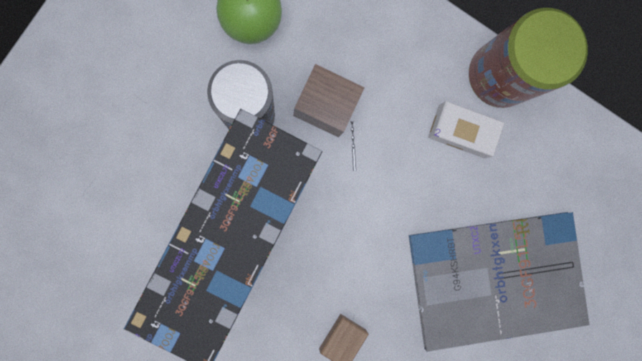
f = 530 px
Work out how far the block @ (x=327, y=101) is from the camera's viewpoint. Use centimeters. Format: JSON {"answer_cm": 51.4}
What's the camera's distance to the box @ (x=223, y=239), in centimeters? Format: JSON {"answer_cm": 34.3}
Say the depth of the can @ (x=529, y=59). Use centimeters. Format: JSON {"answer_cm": 47.0}
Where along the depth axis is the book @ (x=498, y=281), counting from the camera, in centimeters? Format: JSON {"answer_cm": 56.3}
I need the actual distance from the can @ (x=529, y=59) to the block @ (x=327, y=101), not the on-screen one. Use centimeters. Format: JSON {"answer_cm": 18.7}
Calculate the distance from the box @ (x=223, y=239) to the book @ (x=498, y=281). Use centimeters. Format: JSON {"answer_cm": 34.1}
